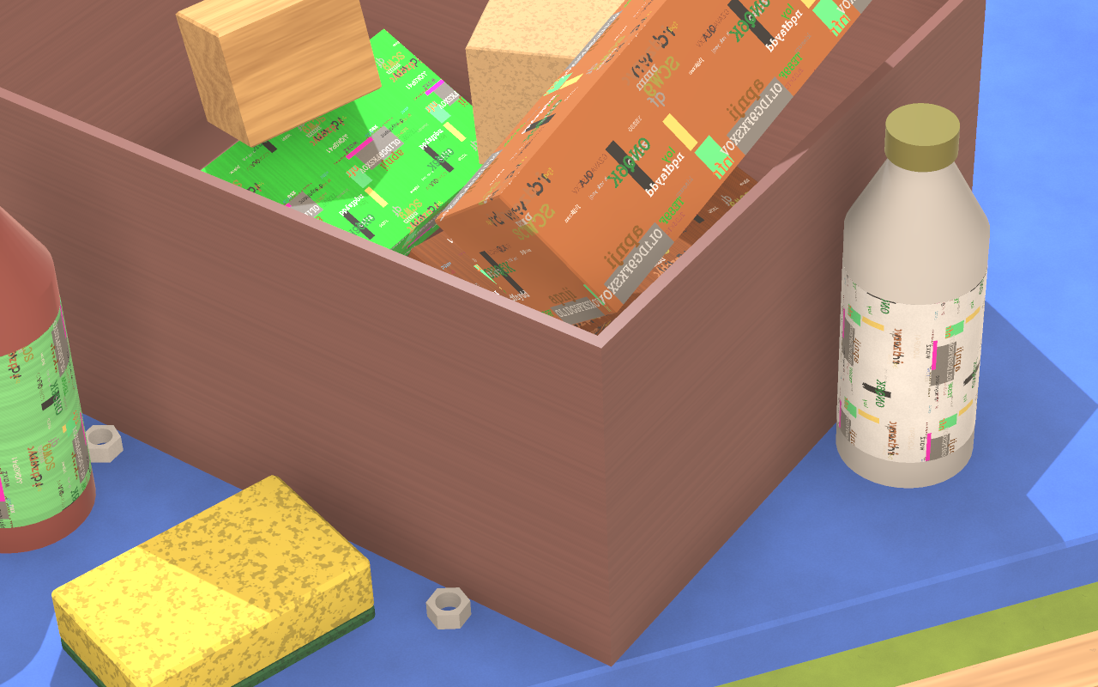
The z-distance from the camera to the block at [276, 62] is 1.314 metres.
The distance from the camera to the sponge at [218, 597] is 1.161 metres.
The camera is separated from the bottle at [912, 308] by 1.181 metres.
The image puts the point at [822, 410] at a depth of 1.261 metres.
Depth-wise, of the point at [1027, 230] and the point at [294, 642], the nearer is the point at [294, 642].
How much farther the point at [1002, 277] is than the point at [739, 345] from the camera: 0.192 metres.
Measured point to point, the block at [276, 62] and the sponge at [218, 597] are 0.278 metres apart.
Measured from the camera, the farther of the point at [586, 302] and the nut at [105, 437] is the nut at [105, 437].
